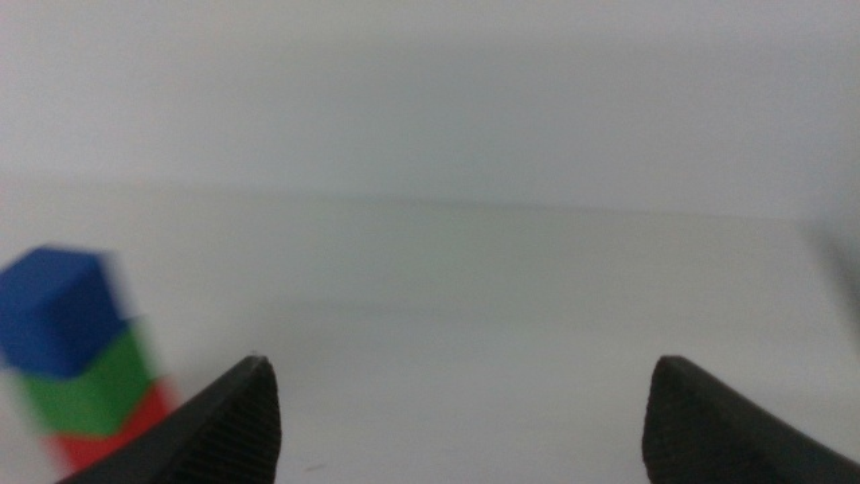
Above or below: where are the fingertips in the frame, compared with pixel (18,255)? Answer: Below
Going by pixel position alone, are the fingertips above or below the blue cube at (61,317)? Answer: Below
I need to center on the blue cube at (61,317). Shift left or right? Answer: Left
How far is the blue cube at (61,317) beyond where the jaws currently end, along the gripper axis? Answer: 19 cm
